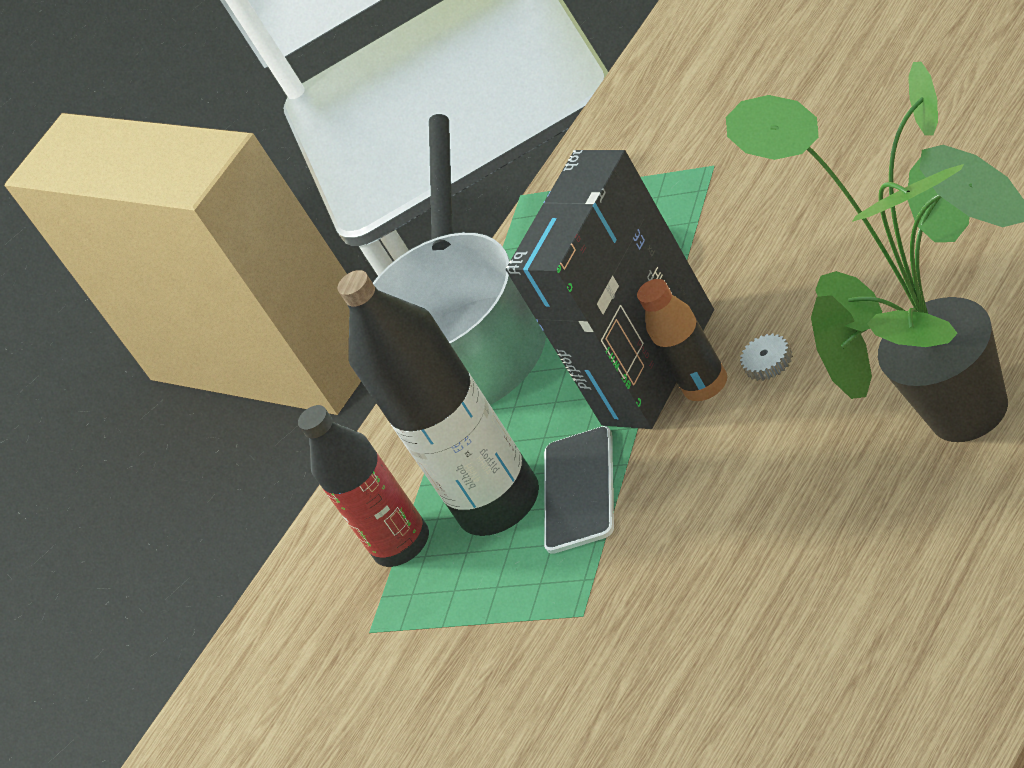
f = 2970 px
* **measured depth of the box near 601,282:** 9.1 feet
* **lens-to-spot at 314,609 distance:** 9.5 feet
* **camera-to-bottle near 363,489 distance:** 9.2 feet
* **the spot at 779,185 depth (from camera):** 9.9 feet
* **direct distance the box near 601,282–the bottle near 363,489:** 1.0 feet
